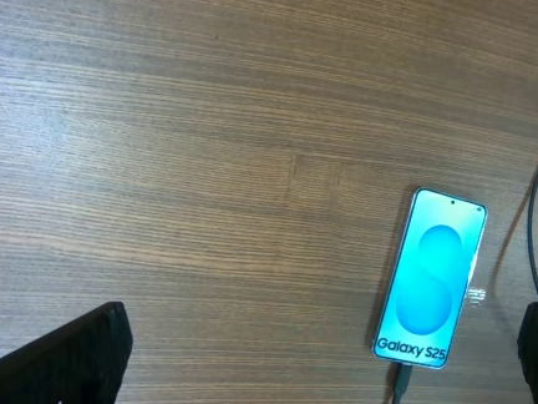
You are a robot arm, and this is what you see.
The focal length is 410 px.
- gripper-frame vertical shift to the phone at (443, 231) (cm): 12 down
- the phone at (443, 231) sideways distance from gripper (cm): 10 to the right
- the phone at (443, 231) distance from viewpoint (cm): 34
